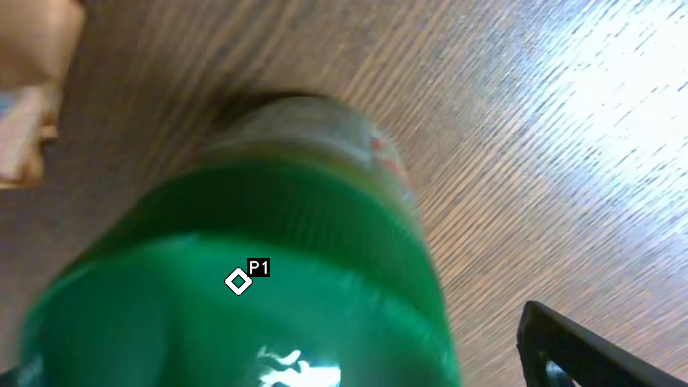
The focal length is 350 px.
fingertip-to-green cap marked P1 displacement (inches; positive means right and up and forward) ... (-0.5, 1.7, -1.5)
